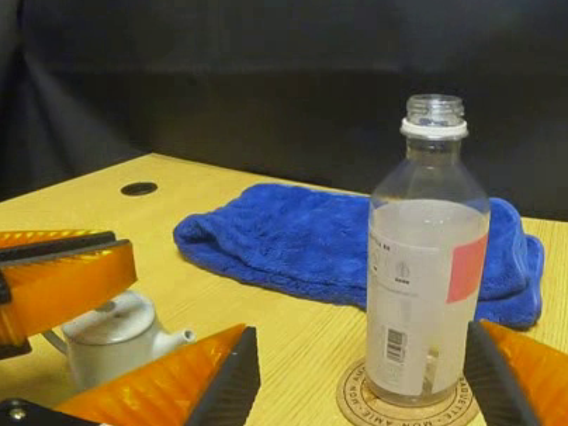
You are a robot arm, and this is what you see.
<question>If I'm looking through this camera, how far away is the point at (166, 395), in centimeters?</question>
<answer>It's roughly 11.0 cm from the lens.</answer>
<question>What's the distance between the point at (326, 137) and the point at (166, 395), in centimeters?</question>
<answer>Looks like 47.2 cm.</answer>
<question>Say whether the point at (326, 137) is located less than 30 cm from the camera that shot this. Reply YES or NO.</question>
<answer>NO</answer>
